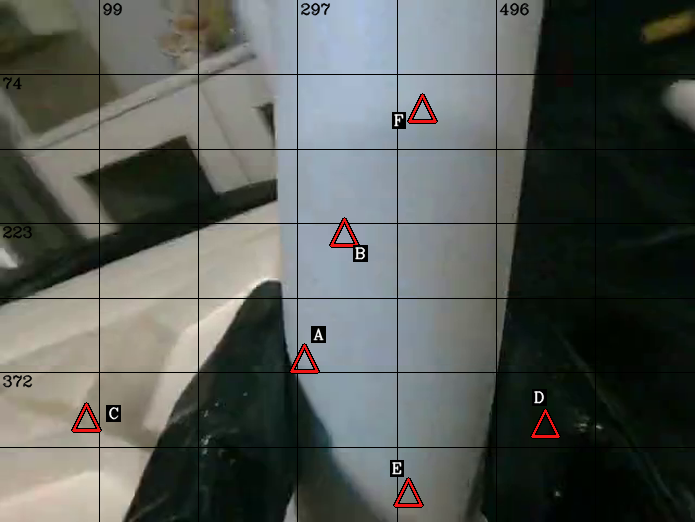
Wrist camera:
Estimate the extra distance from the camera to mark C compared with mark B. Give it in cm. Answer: Approx. 19 centimetres.
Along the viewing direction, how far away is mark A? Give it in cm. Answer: Approx. 7 centimetres.
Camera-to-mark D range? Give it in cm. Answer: Approx. 7 centimetres.
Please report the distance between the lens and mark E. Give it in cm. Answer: Approx. 7 centimetres.
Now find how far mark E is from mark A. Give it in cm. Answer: Approx. 3 centimetres.
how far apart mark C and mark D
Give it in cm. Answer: Approx. 28 centimetres.
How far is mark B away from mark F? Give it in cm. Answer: Approx. 2 centimetres.
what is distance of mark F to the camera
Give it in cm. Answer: Approx. 6 centimetres.
